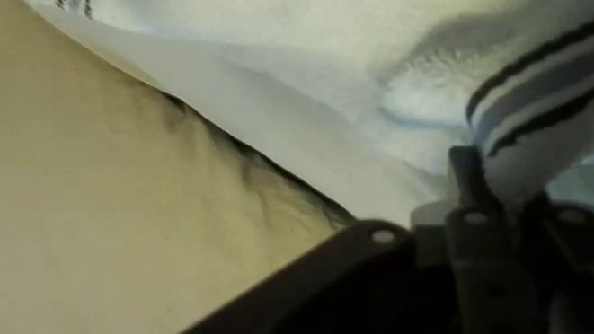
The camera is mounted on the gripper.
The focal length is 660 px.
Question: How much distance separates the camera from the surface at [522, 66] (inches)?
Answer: ~5.7 inches

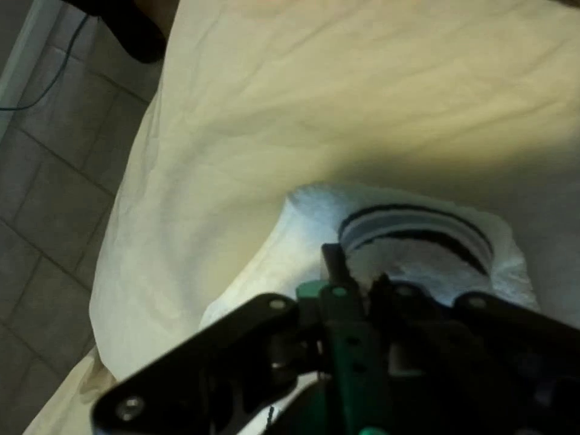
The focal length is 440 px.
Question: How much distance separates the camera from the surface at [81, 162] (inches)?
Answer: ~54.3 inches

